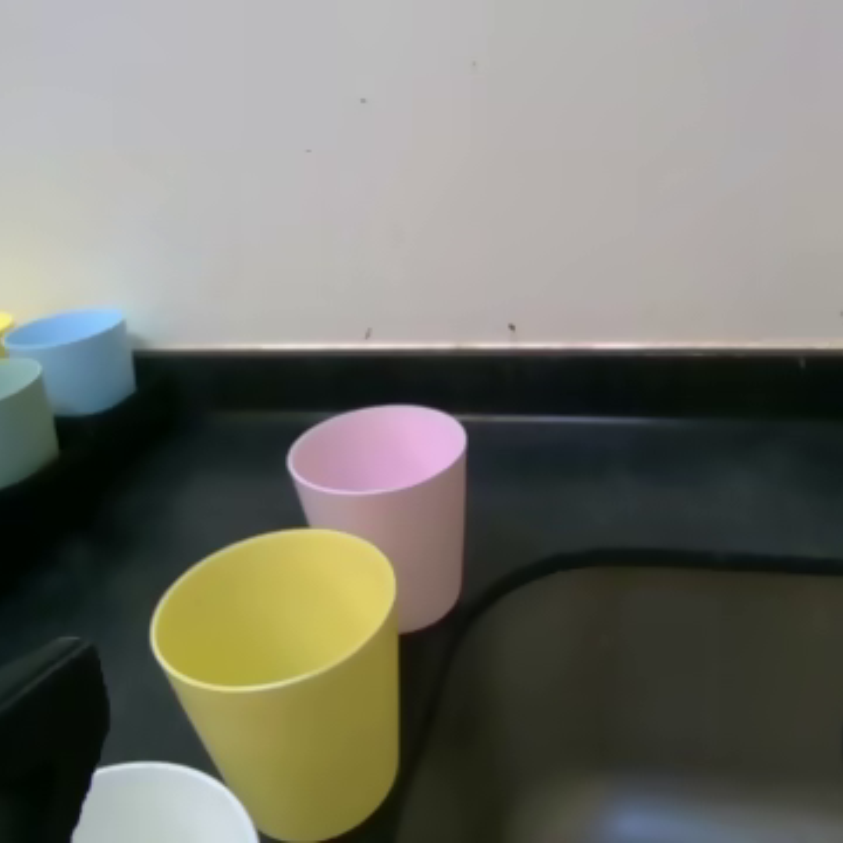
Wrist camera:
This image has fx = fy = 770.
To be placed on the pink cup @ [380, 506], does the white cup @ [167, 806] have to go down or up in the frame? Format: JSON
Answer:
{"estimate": "up"}
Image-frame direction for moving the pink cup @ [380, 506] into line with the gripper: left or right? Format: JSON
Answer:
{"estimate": "right"}
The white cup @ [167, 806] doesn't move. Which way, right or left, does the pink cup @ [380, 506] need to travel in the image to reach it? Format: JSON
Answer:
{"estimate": "left"}
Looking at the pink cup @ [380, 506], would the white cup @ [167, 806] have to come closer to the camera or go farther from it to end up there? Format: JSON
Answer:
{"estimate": "farther"}
